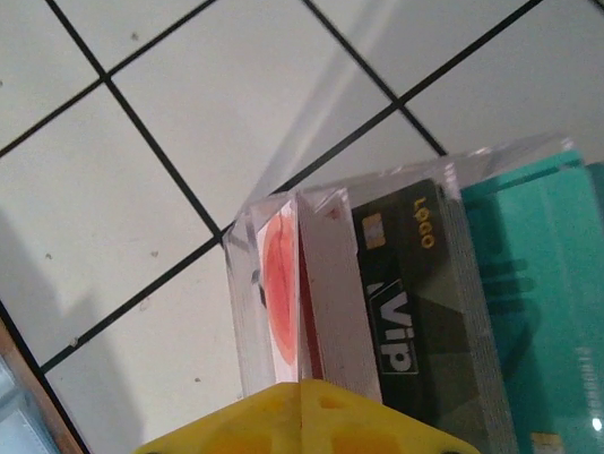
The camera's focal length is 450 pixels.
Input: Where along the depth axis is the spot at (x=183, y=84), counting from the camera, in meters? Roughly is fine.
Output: Roughly 0.21 meters
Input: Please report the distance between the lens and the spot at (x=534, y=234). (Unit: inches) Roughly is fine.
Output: Roughly 5 inches
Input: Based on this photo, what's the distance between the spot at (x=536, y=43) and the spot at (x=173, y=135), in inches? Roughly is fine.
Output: Roughly 7 inches
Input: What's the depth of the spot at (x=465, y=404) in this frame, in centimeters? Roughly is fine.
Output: Roughly 13 centimeters
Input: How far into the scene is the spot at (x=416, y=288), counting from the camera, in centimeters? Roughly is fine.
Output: Roughly 14 centimeters
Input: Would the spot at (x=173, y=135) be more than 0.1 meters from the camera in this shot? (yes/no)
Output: Yes
